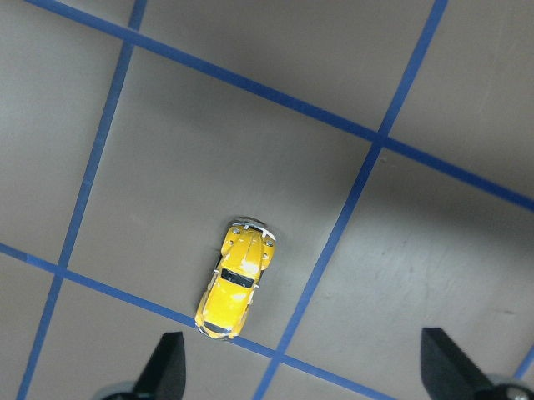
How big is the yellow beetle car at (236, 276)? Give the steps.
Actual size ≈ 12.0 cm
Edge pixels: (212, 337), (259, 221)
Size in pixels = √((259 - 212)² + (337 - 221)²) = 125 px
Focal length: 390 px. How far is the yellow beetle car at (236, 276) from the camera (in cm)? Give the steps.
Depth = focal length × actual size / size in pixels = 390 × 12.0 / 125 = 37.4 cm
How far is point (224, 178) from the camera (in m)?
0.367
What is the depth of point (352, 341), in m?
0.399
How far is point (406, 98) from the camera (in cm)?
34.6
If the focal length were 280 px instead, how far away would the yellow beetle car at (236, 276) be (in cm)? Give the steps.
Depth = focal length × actual size / size in pixels = 280 × 12.0 / 125 = 26.9 cm
